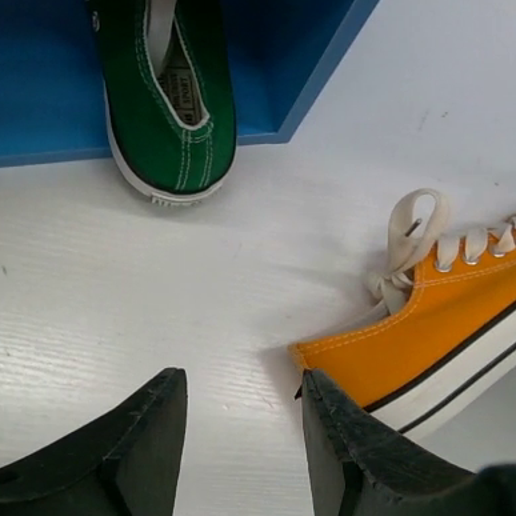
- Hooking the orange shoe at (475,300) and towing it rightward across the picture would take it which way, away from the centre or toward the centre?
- Away from the centre
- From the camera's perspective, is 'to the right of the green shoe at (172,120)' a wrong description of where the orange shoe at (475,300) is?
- No
